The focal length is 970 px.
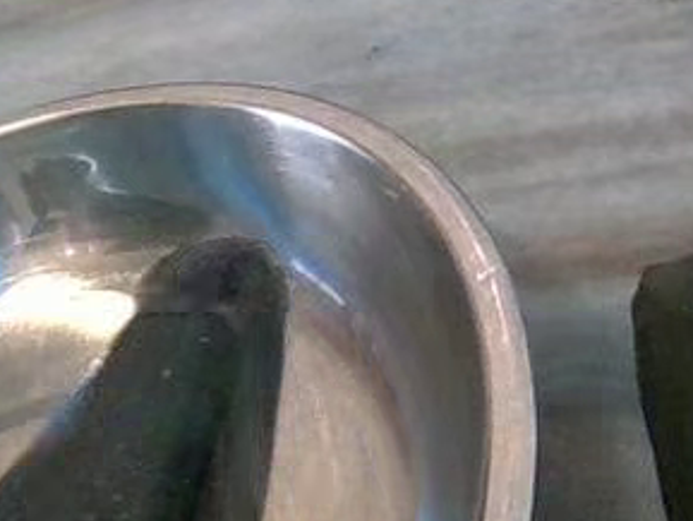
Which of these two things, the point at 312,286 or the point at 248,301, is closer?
the point at 248,301

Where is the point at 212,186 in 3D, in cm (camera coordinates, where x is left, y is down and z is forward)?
(2.4, -1.3, 17.4)

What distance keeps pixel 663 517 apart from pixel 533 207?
60 mm

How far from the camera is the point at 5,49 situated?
276 mm

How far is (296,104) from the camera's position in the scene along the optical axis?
159 millimetres

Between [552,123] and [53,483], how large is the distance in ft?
0.415

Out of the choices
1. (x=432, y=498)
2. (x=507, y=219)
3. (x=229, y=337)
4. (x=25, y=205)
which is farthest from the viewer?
(x=25, y=205)

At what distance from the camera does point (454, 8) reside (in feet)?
0.702

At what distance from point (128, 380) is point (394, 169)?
7.4cm

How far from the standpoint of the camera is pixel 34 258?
19.1cm

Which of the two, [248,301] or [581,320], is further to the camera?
[581,320]

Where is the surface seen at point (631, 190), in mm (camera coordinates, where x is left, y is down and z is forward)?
(-45, -11, 153)

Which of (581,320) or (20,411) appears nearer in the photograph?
(581,320)

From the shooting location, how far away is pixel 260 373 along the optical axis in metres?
0.087

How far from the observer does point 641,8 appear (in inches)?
7.51

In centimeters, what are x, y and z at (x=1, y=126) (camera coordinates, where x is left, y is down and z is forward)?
(6.4, -2.5, 18.3)

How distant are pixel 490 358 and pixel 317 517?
0.044 meters

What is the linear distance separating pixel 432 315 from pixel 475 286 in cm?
2.1

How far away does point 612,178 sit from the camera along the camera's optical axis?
15.6cm

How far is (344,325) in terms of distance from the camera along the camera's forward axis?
15.7 cm

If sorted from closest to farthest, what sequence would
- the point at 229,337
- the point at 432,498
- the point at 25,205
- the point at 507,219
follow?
1. the point at 229,337
2. the point at 432,498
3. the point at 507,219
4. the point at 25,205

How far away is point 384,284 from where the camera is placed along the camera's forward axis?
0.149 metres
